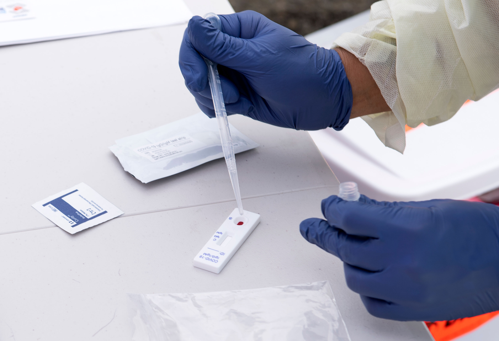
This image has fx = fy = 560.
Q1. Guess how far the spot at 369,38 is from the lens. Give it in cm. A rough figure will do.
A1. 44 centimetres

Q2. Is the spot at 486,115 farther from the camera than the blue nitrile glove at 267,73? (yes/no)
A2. yes

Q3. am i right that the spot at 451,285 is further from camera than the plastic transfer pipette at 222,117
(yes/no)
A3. no

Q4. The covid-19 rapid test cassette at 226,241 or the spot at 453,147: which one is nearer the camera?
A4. the covid-19 rapid test cassette at 226,241

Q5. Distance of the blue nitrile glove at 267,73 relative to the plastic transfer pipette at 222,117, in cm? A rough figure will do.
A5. 5 centimetres

